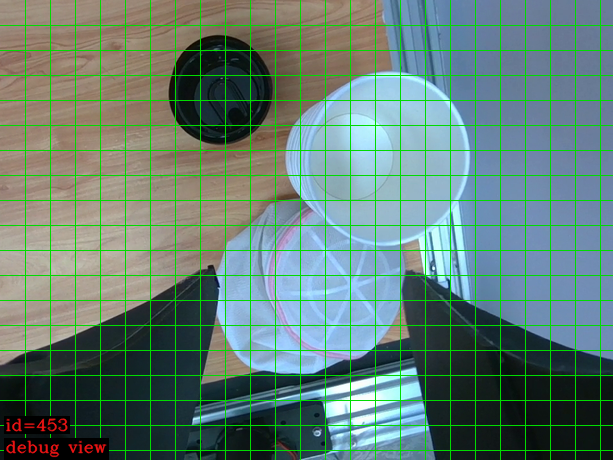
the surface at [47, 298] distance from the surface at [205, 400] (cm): 20.9
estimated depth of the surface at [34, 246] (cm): 43.3
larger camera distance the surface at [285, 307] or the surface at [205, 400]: surface at [205, 400]
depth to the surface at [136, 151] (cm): 41.9
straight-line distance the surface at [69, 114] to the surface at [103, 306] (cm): 20.4
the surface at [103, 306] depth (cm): 45.1
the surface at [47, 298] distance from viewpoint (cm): 44.5
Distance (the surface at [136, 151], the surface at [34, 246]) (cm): 15.0
